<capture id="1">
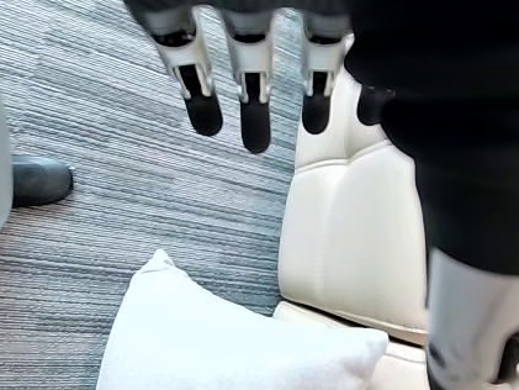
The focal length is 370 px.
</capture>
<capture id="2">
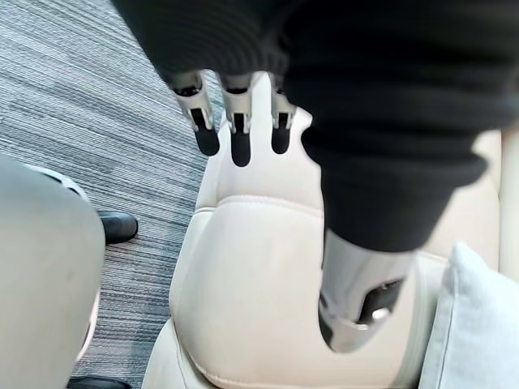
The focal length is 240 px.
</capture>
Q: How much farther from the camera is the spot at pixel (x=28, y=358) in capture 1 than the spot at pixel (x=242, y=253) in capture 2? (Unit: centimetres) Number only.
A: 24
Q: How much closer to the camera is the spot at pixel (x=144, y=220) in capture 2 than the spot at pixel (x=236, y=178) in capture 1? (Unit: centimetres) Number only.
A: 10
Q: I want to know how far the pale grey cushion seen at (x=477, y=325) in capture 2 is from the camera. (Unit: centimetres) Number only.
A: 29
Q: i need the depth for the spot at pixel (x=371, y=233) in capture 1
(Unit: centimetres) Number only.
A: 39
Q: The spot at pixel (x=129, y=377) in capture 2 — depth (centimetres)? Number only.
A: 51
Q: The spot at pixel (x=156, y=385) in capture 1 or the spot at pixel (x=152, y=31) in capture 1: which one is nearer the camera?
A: spot at pixel (x=152, y=31) in capture 1
